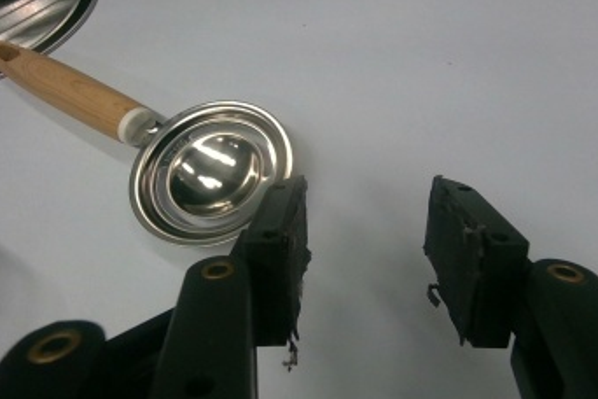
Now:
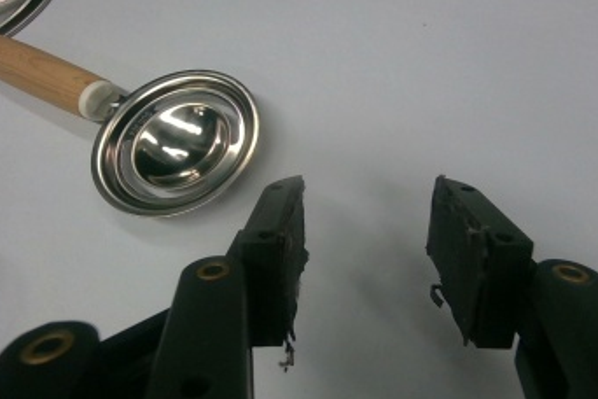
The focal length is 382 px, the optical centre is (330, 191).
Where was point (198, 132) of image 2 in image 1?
[232, 163]
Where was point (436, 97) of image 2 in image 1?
[459, 137]
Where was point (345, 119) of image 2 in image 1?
[371, 155]
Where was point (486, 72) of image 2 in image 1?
[508, 115]
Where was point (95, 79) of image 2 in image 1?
[134, 106]
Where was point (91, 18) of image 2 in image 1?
[126, 38]
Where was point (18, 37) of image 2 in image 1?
[56, 55]
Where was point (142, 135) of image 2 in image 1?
[177, 162]
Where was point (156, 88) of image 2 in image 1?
[191, 116]
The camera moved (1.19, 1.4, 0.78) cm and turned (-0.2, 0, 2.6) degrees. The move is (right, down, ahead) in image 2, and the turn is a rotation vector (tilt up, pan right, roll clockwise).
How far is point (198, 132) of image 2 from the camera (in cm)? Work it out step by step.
Same point in image 1: (232, 163)
Lens distortion: small
With the camera's turn undone = (232, 163) rotated by (0.2, 0, -2.6) degrees = (231, 166)
Disparity in y = 166 - 132 = 34 px
Pixels from centre = 166 - 191 = -25 px
Depth = (focal length · move down - pixels from centre · move ahead) / disparity = (382 · 1.4 - (-25) · 0.78) / 34 = (534.8 - (-19.5)) / 34 = 554.3 / 34 = 16.3 cm
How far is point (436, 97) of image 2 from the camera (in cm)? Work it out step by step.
Same point in image 1: (459, 137)
Lens distortion: small
With the camera's turn undone = (459, 137) rotated by (0.2, 0, -2.6) degrees = (456, 130)
Disparity in y = 130 - 97 = 33 px
Pixels from centre = 130 - 191 = -61 px
Depth = (focal length · move down - pixels from centre · move ahead) / disparity = (382 · 1.4 - (-61) · 0.78) / 33 = (534.8 - (-47.58)) / 33 = 582.38 / 33 = 17.6 cm
